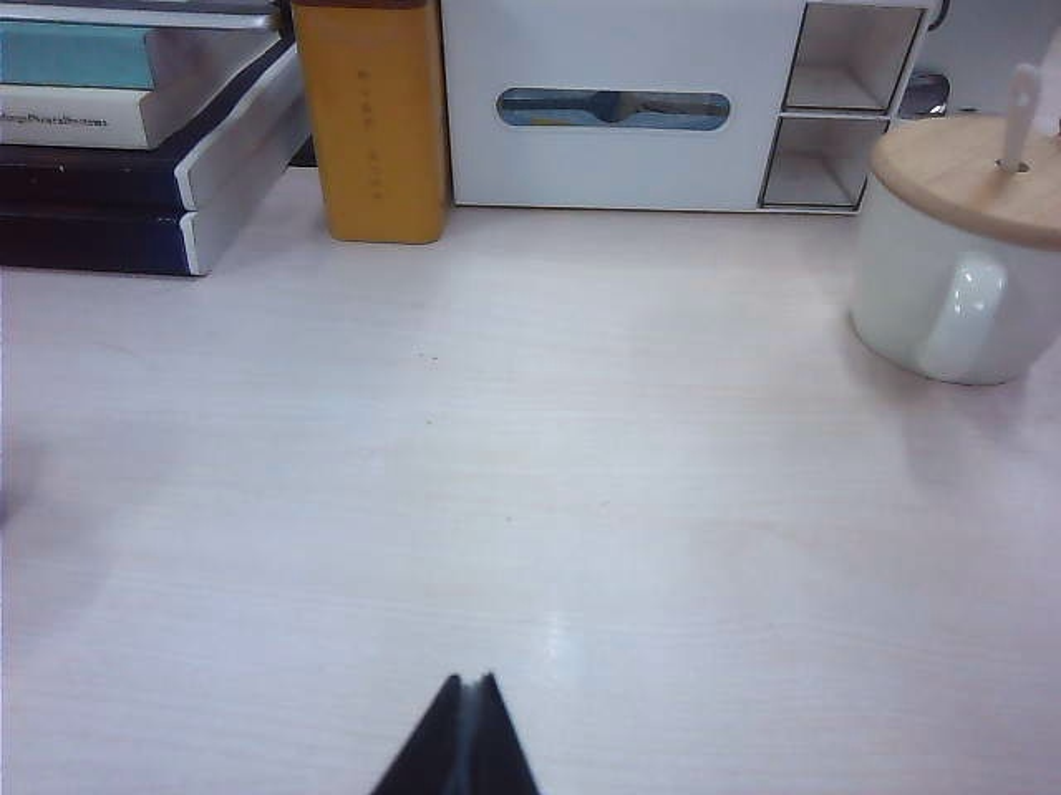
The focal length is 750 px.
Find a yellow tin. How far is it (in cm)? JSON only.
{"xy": [387, 121], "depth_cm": 35.6}
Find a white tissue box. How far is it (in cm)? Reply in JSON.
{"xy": [614, 103], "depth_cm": 39.0}
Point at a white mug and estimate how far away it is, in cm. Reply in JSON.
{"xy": [955, 265], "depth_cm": 27.9}
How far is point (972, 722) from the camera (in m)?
0.211
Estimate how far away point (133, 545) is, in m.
0.247
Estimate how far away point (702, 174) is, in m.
0.417
